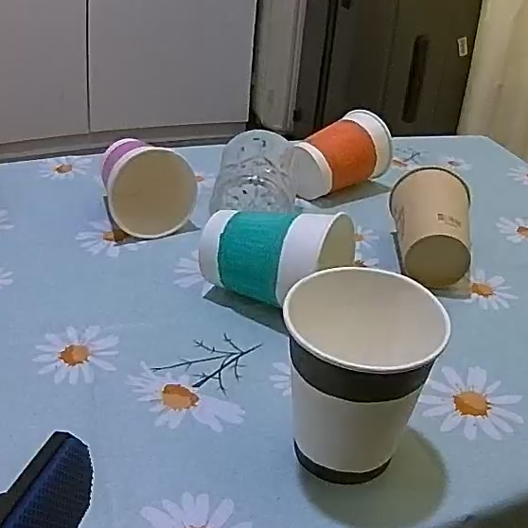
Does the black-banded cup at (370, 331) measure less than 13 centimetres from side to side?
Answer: Yes.
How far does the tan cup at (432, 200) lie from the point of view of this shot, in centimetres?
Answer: About 44.9 centimetres.
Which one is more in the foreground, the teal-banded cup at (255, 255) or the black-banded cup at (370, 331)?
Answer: The black-banded cup.
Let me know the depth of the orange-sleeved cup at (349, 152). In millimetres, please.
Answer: About 543 millimetres.
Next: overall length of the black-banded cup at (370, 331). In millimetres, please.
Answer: About 104 millimetres.
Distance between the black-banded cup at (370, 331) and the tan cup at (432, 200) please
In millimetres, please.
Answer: About 198 millimetres.
